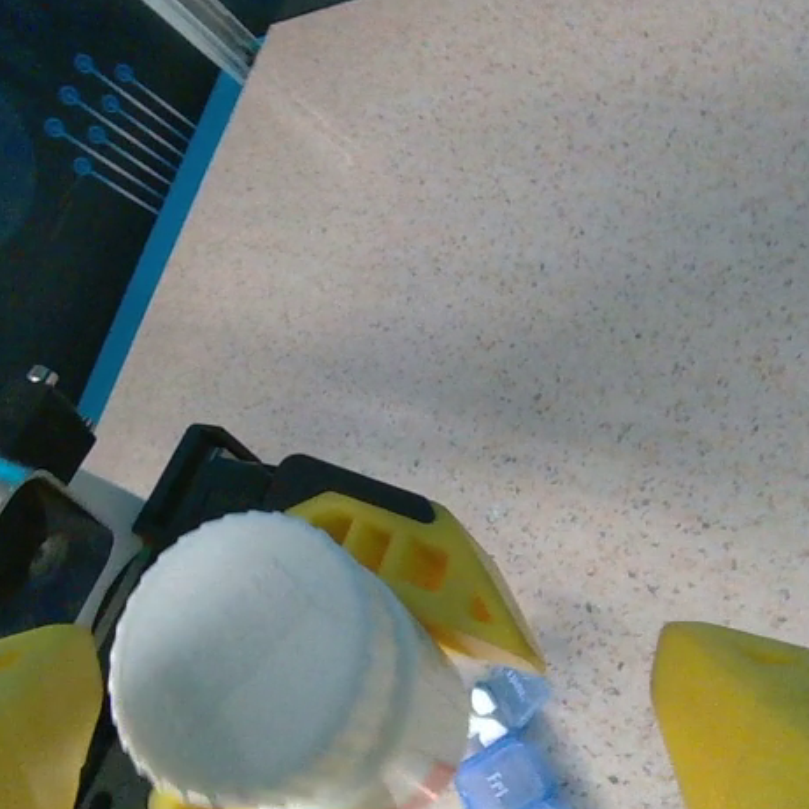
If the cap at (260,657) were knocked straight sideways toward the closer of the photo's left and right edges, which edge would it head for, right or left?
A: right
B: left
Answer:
B
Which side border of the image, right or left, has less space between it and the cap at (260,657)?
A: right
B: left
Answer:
B
